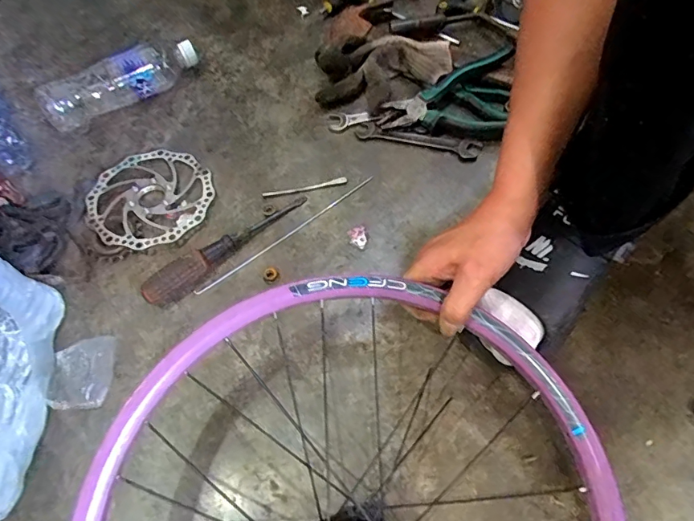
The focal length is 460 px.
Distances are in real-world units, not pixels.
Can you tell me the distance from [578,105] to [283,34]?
49.0 centimetres

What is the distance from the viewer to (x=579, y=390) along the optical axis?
44.4 centimetres

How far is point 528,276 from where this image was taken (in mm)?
437

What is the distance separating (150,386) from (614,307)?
1.478 feet

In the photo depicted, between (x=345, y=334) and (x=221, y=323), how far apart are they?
0.156 meters

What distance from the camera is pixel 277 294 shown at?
38.1 cm

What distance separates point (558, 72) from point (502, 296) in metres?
0.201

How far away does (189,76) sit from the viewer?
658 mm

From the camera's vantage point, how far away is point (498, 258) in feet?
1.222

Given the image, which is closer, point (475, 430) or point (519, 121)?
point (519, 121)

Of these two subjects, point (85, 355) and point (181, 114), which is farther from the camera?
point (181, 114)

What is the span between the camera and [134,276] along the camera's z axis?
0.527m

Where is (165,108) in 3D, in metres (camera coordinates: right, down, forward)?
(-0.257, -0.215, 0.644)

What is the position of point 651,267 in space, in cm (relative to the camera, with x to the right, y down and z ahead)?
(32.7, 0.8, 49.3)

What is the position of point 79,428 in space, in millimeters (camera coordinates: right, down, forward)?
(-265, 167, 450)

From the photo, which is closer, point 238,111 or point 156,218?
point 156,218

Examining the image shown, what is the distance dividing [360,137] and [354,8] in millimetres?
225

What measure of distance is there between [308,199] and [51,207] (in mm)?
318

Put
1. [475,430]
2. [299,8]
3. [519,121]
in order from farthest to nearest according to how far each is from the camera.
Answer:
[299,8], [475,430], [519,121]

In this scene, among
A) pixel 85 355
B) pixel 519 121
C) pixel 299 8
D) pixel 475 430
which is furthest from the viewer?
pixel 299 8

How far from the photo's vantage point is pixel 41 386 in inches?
18.07

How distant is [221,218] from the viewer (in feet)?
1.826

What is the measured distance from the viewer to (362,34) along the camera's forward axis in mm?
643
